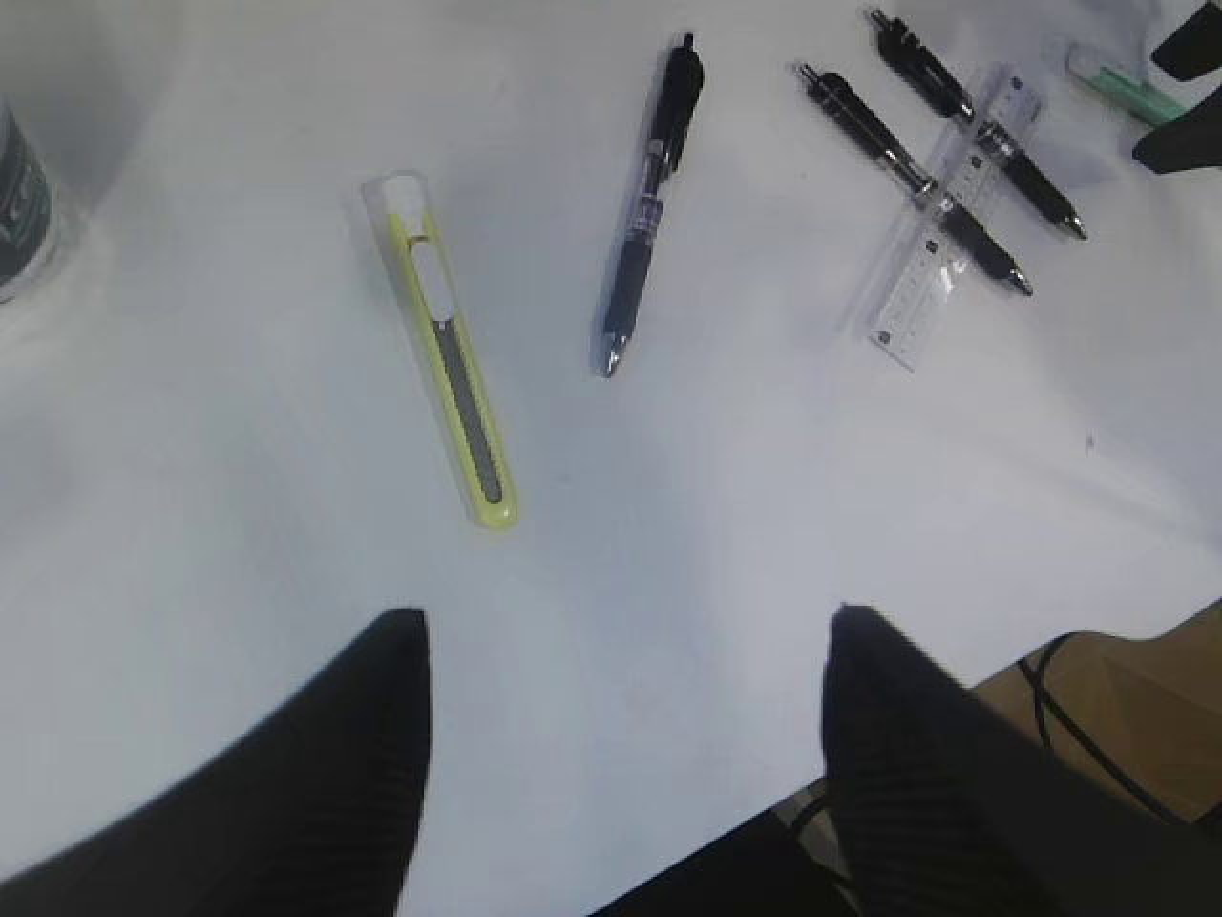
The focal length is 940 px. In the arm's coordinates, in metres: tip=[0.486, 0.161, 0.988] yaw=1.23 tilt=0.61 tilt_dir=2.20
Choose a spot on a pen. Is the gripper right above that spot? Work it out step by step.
Pen: pixel (684, 75)
Going straight down, the gripper lands at: (389, 594)
Offset right in the image ≈ 0.109 m
Offset up in the image ≈ 0.203 m
Image right, in the arm's axes = (cos(yaw), sin(yaw)) = (cos(1.23), sin(1.23)) = (0.334, 0.942)
Image up, in the arm's axes = (-sin(yaw), cos(yaw)) = (-0.942, 0.334)
Move = offset right × image right + offset up × image up = 0.109 × (0.334, 0.942) + 0.203 × (-0.942, 0.334) = (-0.155, 0.170) m
Target = tip + move = (0.486, 0.161) + (-0.155, 0.170) = (0.331, 0.331) m
Distance to move = √((-0.155)² + 0.170²) = 0.230 m
Lined up (within 0.02 m)? 0.230 ≥ 0.02, so no
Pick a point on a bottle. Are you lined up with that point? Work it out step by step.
Bottle: pixel (27, 228)
Going straight down, the gripper lands at: (389, 594)
Offset right in the image ≈ -0.104 m
Offset up in the image ≈ 0.100 m
Image right, in the arm's axes = (cos(yaw), sin(yaw)) = (cos(1.23), sin(1.23)) = (0.334, 0.942)
Image up, in the arm's axes = (-sin(yaw), cos(yaw)) = (-0.942, 0.334)
Move = offset right × image right + offset up × image up = -0.104 × (0.334, 0.942) + 0.100 × (-0.942, 0.334) = (-0.129, -0.065) m
Target = tip + move = (0.486, 0.161) + (-0.129, -0.065) = (0.357, 0.096) m
Distance to move = √((-0.129)² + (-0.065)²) = 0.144 m
Lined up (within 0.02 m)? 0.144 ≥ 0.02, so no
